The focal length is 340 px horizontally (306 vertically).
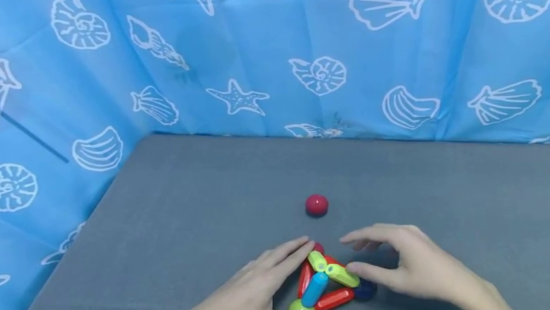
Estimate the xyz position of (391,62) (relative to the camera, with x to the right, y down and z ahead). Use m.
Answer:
(0.168, -0.147, 0.470)

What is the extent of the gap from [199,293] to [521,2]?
57.2 cm

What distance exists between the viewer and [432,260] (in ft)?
1.042

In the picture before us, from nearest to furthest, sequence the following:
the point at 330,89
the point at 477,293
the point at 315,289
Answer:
the point at 477,293, the point at 315,289, the point at 330,89

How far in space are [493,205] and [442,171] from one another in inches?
3.73

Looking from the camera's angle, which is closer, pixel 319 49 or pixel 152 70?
pixel 319 49

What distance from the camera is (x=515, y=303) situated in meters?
0.361

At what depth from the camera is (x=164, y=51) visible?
55.9cm

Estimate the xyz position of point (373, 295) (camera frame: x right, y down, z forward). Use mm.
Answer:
(124, 196, 404)

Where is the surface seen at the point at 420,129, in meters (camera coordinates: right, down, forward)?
(0.247, -0.049, 0.544)

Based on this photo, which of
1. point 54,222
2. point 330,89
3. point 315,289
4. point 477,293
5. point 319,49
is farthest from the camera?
point 54,222

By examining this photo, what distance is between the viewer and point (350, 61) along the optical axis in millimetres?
492

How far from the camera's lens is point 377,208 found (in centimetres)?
50.1

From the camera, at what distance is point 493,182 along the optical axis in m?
0.481

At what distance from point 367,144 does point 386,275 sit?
12.39 inches

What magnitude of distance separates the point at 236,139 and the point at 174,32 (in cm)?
24.4

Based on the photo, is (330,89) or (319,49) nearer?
(319,49)

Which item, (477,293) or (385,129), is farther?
(385,129)

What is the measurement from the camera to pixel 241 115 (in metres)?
0.640

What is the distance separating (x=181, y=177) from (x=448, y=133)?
491mm

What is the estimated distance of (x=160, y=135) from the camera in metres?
0.748

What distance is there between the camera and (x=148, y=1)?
1.622ft

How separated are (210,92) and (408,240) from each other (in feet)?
1.391
